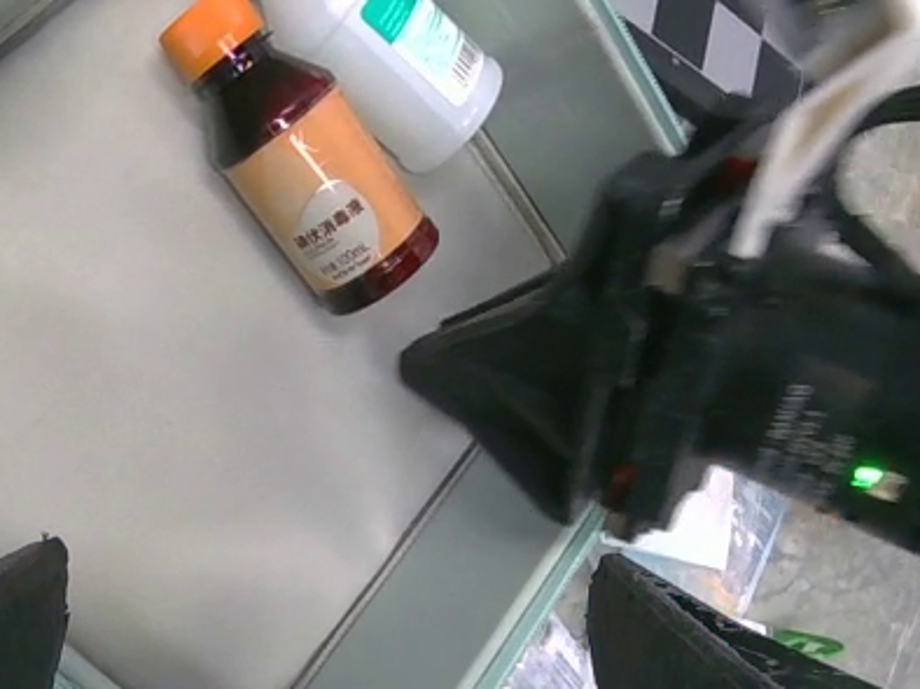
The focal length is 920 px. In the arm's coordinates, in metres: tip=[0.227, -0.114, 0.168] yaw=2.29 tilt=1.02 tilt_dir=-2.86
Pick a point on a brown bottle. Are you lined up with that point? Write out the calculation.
Brown bottle: at (295, 150)
Where the gripper would land if lowered straight down: (60, 515)
Offset right in the image ≈ 0.056 m
Offset up in the image ≈ 0.109 m
Image right, in the arm's axes = (cos(yaw), sin(yaw)) = (cos(2.29), sin(2.29)) = (-0.659, 0.752)
Image up, in the arm's axes = (-sin(yaw), cos(yaw)) = (-0.752, -0.659)
Move = offset right × image right + offset up × image up = 0.056 × (-0.659, 0.752) + 0.109 × (-0.752, -0.659) = (-0.119, -0.030) m
Target = tip + move = (0.227, -0.114) + (-0.119, -0.030) = (0.108, -0.144) m
Length of the move = √((-0.119)² + (-0.030)²) = 0.123 m
Lined up (within 0.02 m)? 0.123 ≥ 0.02, so no
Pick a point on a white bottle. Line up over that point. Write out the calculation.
White bottle: at (346, 10)
Where the gripper would land if lowered straight down: (60, 515)
Offset right in the image ≈ 0.074 m
Offset up in the image ≈ 0.157 m
Image right, in the arm's axes = (cos(yaw), sin(yaw)) = (cos(2.29), sin(2.29)) = (-0.659, 0.752)
Image up, in the arm's axes = (-sin(yaw), cos(yaw)) = (-0.752, -0.659)
Move = offset right × image right + offset up × image up = 0.074 × (-0.659, 0.752) + 0.157 × (-0.752, -0.659) = (-0.167, -0.048) m
Target = tip + move = (0.227, -0.114) + (-0.167, -0.048) = (0.060, -0.162) m
Length of the move = √((-0.167)² + (-0.048)²) = 0.174 m
Lined up to begin with (within 0.02 m)? 0.174 ≥ 0.02, so no
